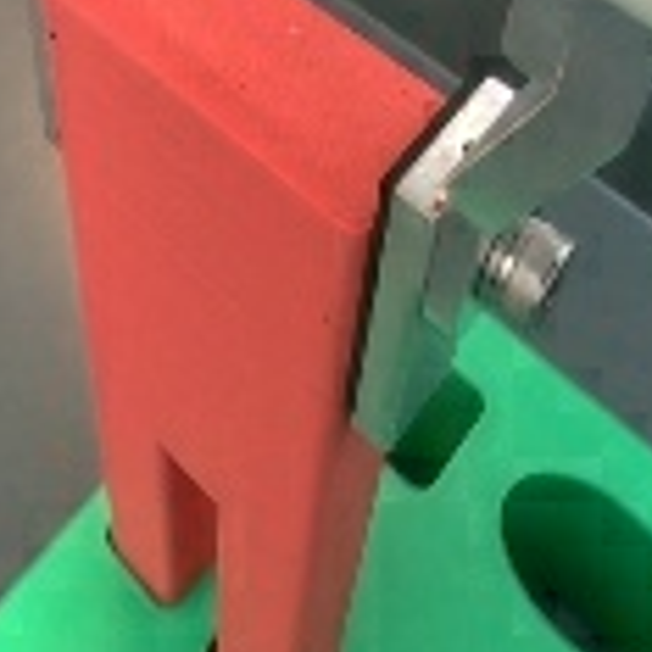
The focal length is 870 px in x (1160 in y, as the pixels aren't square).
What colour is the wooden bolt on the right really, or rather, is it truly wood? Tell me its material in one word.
Metal
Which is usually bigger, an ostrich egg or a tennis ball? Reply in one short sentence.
An ostrich egg is usually bigger than a tennis ball.
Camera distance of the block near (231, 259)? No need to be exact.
13 cm.
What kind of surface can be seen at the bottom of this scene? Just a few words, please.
A green board with holes
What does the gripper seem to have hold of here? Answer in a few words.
A red block with a notch
